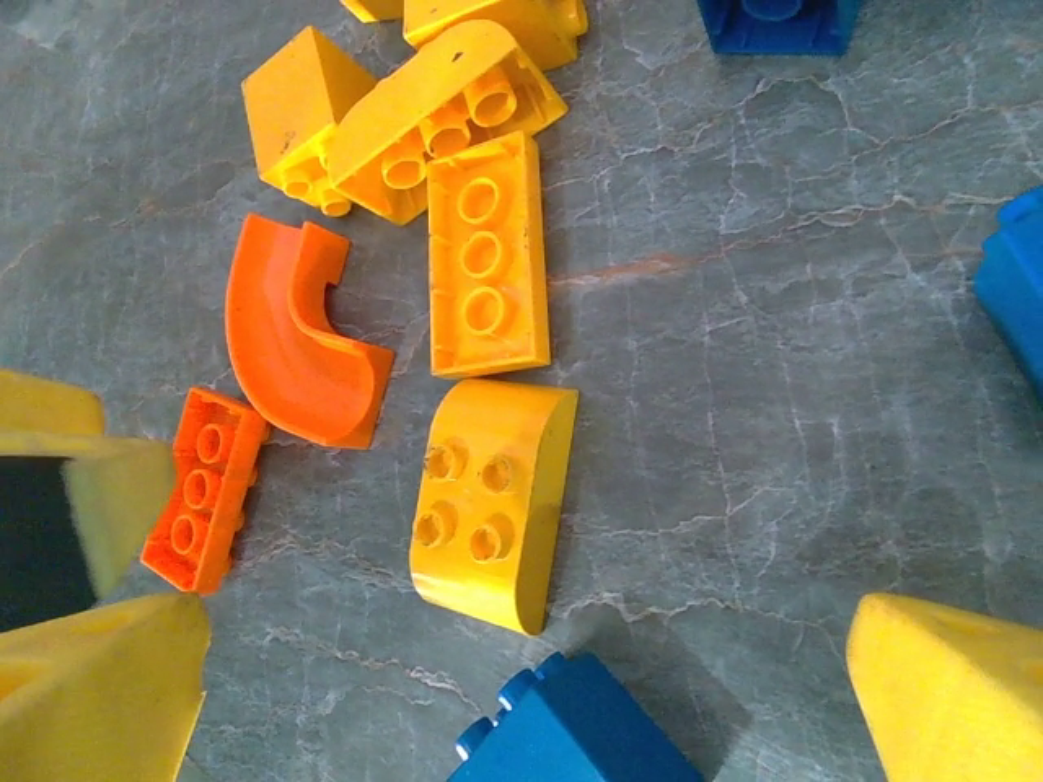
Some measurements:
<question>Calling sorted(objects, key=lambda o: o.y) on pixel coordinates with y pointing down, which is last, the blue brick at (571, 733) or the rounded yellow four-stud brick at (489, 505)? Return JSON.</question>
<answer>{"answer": "the blue brick"}</answer>
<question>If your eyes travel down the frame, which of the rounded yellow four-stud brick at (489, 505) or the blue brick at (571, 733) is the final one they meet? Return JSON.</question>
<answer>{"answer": "the blue brick"}</answer>
